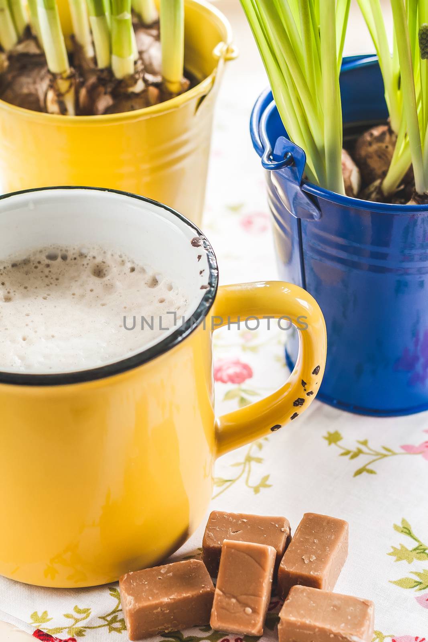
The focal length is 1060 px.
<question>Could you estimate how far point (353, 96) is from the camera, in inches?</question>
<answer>Its depth is about 16.6 inches.</answer>
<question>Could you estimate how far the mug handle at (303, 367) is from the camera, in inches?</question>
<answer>Its depth is about 13.2 inches.</answer>
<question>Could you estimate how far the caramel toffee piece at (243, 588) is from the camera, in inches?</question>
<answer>Its depth is about 12.3 inches.</answer>
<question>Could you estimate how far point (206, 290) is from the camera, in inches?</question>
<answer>Its depth is about 12.0 inches.</answer>
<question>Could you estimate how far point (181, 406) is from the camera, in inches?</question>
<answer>Its depth is about 12.2 inches.</answer>
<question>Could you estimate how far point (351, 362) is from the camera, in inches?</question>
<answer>Its depth is about 15.3 inches.</answer>
